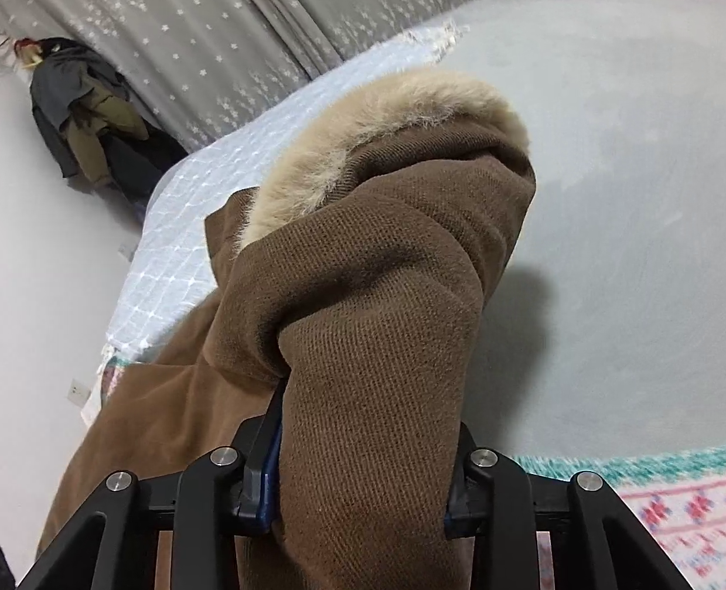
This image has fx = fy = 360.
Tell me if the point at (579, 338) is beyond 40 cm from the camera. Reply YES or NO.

NO

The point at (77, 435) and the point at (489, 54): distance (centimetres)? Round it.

My estimate is 148 cm.

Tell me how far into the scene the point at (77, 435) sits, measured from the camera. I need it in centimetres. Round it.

The depth is 82 cm.

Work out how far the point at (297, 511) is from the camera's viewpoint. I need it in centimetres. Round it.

Its depth is about 7 cm.

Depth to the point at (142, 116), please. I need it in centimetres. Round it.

The depth is 143 cm.

